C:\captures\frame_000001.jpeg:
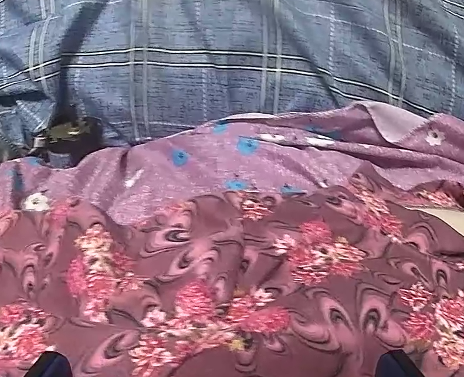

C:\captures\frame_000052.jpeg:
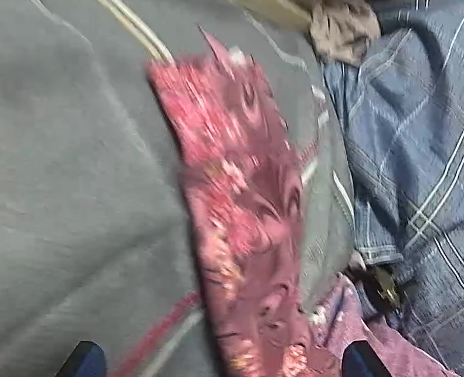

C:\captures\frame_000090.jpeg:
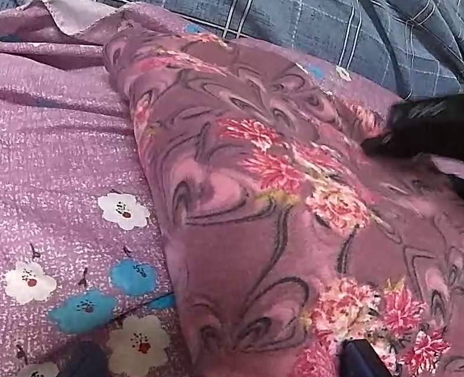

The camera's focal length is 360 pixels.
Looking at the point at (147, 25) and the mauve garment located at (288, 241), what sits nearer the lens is the mauve garment located at (288, 241).
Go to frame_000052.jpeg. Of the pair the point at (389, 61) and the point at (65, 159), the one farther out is the point at (389, 61).
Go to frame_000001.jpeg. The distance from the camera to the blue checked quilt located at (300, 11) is 34.4 cm.
